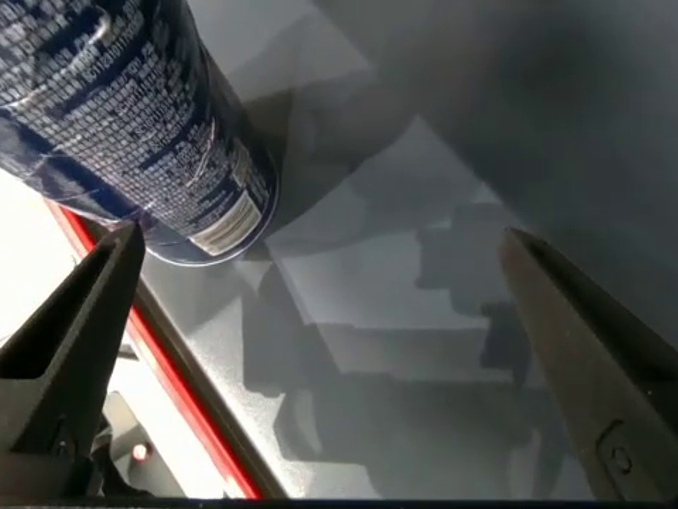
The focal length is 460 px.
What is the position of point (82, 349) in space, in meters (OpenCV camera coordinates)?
(-0.047, 0.018, 0.081)

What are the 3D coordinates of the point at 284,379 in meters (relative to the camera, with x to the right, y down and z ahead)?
(-0.023, 0.051, 0.188)

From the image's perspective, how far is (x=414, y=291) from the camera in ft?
0.642

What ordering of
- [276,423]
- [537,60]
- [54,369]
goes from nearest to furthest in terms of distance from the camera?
[54,369]
[276,423]
[537,60]

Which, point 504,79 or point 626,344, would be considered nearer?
point 626,344

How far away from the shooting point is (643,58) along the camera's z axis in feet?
0.721

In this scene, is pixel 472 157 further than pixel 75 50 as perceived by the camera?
Yes

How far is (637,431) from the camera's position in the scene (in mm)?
79

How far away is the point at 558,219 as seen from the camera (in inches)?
8.00

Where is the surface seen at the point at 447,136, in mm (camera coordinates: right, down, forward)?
(48, -53, 212)

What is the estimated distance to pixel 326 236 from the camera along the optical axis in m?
0.201

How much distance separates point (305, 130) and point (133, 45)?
5.22 inches

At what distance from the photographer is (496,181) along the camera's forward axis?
207 millimetres

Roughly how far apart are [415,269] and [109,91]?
5.58 inches

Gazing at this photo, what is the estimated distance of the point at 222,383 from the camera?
0.616 feet

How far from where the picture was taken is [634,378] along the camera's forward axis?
0.081m

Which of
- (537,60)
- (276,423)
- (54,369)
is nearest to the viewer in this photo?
(54,369)

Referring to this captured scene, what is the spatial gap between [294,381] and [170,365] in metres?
0.053

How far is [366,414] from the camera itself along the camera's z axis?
0.184 m

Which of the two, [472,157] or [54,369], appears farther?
[472,157]

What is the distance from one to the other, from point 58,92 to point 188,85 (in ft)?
0.107

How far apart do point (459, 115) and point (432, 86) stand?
18 millimetres
